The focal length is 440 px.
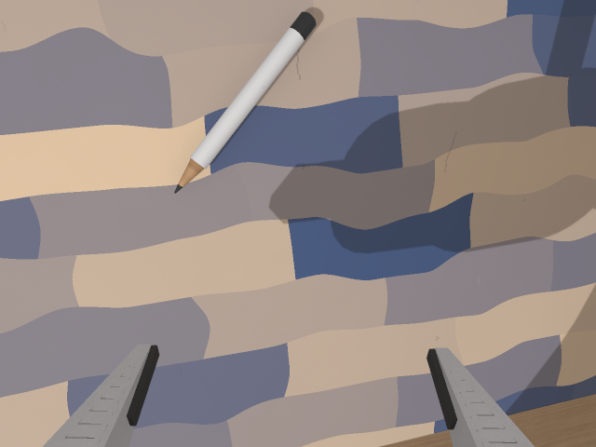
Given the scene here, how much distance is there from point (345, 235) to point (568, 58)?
14.8 cm

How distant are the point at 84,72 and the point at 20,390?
145 mm

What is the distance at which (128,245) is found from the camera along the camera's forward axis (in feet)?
0.650

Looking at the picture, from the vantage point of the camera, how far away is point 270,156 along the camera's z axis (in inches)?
8.04

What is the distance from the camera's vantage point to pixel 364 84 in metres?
0.208

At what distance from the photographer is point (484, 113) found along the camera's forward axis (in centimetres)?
22.2

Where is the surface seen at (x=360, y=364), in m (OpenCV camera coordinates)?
(0.033, 0.075, 0.230)

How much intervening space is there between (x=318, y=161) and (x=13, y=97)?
132mm

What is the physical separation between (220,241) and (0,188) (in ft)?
0.310

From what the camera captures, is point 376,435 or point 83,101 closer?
point 83,101

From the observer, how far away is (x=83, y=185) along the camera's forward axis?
19.1 cm

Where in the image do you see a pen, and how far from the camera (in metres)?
[248,97], 0.190 metres

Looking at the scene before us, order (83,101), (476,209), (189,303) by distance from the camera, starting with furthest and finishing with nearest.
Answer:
(476,209), (189,303), (83,101)

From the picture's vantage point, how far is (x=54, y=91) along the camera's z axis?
0.183 metres

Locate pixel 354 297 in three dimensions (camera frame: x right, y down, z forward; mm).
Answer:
(29, 38, 224)

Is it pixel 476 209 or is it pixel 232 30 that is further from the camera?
pixel 476 209

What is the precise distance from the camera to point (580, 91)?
23.0 centimetres

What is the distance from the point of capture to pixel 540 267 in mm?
243
